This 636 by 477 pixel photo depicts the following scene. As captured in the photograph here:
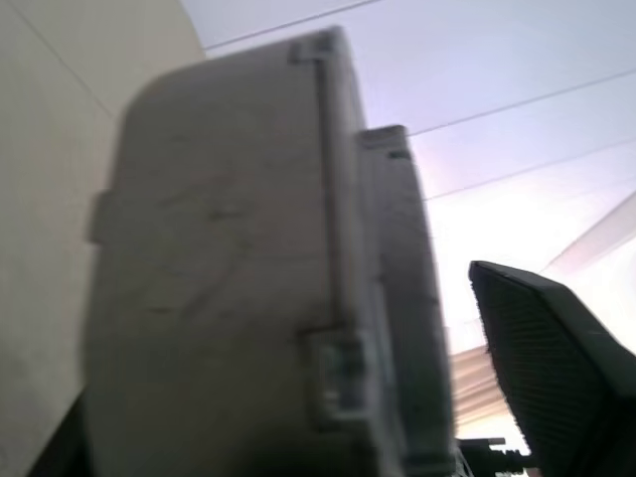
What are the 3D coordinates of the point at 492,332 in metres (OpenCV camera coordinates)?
(0.040, 0.022, 0.091)

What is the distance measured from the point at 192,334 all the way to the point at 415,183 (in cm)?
4.7

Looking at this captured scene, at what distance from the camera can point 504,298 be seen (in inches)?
3.32

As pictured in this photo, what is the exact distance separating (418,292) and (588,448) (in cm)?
3.5

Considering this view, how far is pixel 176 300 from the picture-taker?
63 mm

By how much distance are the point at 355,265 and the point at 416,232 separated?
1.6cm

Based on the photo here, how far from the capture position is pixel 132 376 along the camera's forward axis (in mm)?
61

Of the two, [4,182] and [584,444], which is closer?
[584,444]

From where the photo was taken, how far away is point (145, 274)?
0.063 metres

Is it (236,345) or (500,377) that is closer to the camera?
(236,345)

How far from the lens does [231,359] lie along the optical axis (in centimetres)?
6.2

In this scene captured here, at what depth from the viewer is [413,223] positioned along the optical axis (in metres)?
0.071

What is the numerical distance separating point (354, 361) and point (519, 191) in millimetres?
1051

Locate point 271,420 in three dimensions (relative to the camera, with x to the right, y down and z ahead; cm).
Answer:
(-0.7, 2.8, 6.0)

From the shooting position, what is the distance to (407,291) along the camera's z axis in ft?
0.221

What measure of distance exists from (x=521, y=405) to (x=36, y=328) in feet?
0.600

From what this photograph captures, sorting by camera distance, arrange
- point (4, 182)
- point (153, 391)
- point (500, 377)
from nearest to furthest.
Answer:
point (153, 391) < point (500, 377) < point (4, 182)

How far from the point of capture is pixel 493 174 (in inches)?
36.66

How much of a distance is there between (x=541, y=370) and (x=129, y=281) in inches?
2.86

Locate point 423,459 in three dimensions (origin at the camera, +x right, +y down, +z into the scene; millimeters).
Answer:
(18, 37, 66)

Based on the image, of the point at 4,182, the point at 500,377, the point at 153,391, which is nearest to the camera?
the point at 153,391

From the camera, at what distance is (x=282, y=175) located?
0.061 meters

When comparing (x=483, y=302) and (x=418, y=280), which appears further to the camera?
(x=483, y=302)
